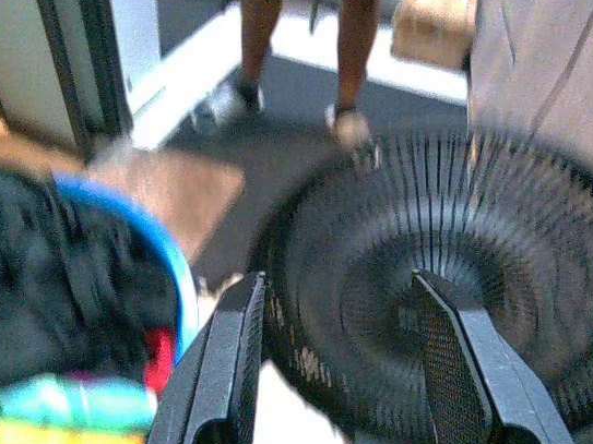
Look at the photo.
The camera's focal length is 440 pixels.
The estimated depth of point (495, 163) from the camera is 325 millimeters.
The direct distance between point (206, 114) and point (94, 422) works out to 1176 millimeters.
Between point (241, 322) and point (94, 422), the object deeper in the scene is point (94, 422).
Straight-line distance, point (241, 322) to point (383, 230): 297 millimeters.
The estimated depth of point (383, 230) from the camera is 369 millimeters.
